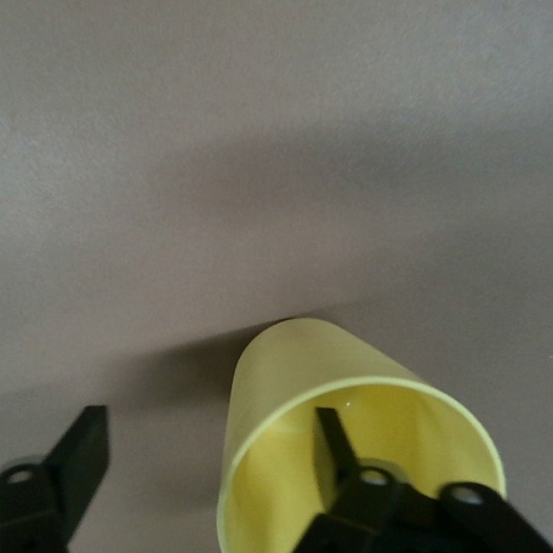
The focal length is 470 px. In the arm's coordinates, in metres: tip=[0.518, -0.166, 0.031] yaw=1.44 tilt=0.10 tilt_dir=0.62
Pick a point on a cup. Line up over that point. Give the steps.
Cup: at (303, 365)
Spot straight below the gripper: (208, 401)
Offset right in the picture: about 0.027 m
Offset up in the picture: about 0.038 m
Picture right, in the arm's axes = (cos(yaw), sin(yaw)) = (cos(1.44), sin(1.44)) = (0.130, 0.991)
Picture up, in the arm's axes = (-sin(yaw), cos(yaw)) = (-0.991, 0.130)
Move = offset right * picture right + offset up * picture up = 0.027 * (0.130, 0.991) + 0.038 * (-0.991, 0.130) = (-0.034, 0.032) m
New position = tip + move = (0.518, -0.166) + (-0.034, 0.032) = (0.484, -0.134) m
Length of the move = sqrt((-0.034)^2 + 0.032^2) = 0.047 m
Lined up before the move (within 0.02 m)? 0.047 >= 0.02, so no
